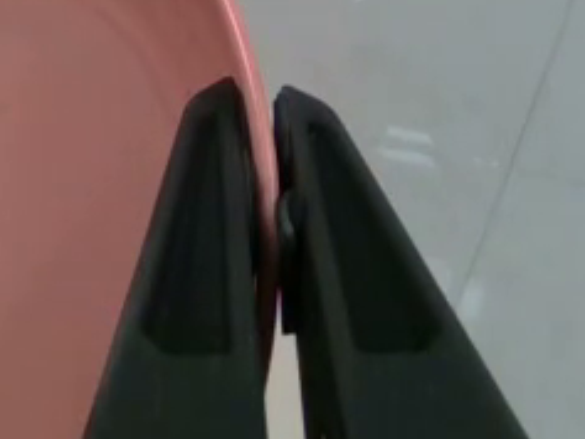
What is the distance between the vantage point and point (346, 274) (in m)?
0.087

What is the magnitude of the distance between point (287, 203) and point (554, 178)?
80.6 centimetres

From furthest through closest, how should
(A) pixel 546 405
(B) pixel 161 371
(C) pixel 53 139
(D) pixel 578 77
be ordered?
(A) pixel 546 405, (D) pixel 578 77, (C) pixel 53 139, (B) pixel 161 371

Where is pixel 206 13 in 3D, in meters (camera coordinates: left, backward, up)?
(0.014, -0.127, 0.034)

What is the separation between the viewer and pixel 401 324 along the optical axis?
0.269 feet

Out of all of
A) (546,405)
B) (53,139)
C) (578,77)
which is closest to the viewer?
(53,139)

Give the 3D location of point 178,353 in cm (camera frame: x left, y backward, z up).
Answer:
(1.1, -7.6, -1.3)

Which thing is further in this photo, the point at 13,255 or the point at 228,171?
the point at 13,255

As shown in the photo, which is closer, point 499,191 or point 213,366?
point 213,366

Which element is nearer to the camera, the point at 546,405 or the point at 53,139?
the point at 53,139

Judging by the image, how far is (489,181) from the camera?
0.868 meters

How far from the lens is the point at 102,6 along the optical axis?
0.479 ft

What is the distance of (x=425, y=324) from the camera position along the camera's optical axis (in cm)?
8.2

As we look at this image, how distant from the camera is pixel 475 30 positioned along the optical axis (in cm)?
76.0

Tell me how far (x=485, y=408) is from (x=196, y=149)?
4.6cm

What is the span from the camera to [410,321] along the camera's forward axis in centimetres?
8.2

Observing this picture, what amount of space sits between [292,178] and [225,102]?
15 mm

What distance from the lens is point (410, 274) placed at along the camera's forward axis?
8.7 cm

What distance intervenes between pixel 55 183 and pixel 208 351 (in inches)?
3.31

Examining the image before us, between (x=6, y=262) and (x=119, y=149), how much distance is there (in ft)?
0.109

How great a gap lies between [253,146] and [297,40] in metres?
0.697

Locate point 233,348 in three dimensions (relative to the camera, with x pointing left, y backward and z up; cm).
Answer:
(0.6, -7.7, -1.2)

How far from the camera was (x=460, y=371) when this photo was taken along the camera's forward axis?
78mm
